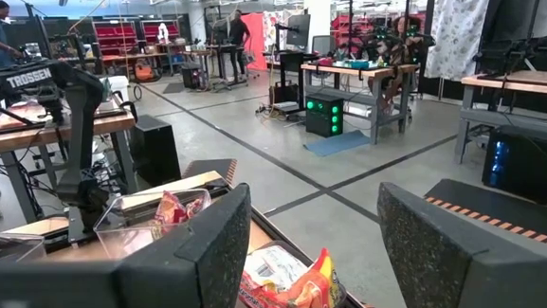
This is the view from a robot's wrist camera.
1. What's nearer the camera in this picture, the spot at pixel <393, 178> or the spot at pixel <276, 158>?
The spot at pixel <393, 178> is closer.
2. Camera distance of the spot at pixel <331, 225>, in meters?
Maybe 2.15 meters.
3. Pick the farther one: the spot at pixel <493, 12> or the spot at pixel <319, 172>.
The spot at pixel <493, 12> is further.
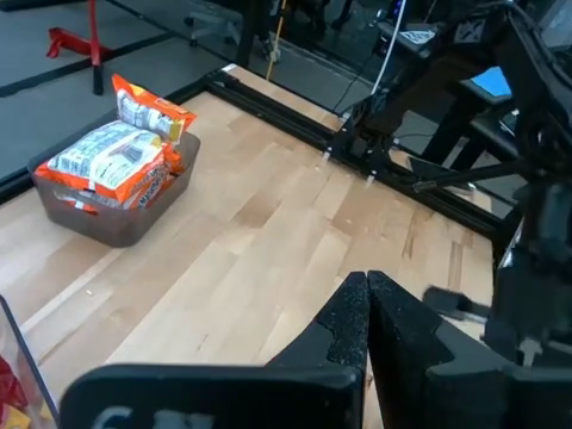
4. What's nearer the camera in this picture, the spot at pixel <303, 319> or the spot at pixel <492, 87>?
The spot at pixel <303, 319> is closer.
5. Camera distance of the spot at pixel <261, 131>, in meters?
Maybe 0.83 meters.
6. Pick the farther one: the spot at pixel <97, 145> or the spot at pixel <296, 74>.
The spot at pixel <296, 74> is further.
